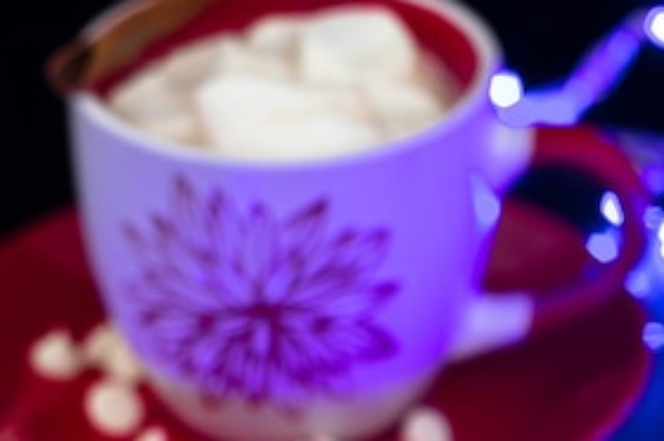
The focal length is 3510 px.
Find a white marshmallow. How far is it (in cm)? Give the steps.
Location: (278, 119)
Edge pixels: (198, 105), (380, 138)
Size in the image = sqrt((380 - 198)^2 + (138 - 105)^2) = 185 px
Real size: about 4.0 cm
Depth = focal length * real size / size in the image = 3510 * 4.0 / 185 = 75.9 cm
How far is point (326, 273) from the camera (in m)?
0.764
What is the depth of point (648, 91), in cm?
97.2
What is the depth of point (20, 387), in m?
0.820
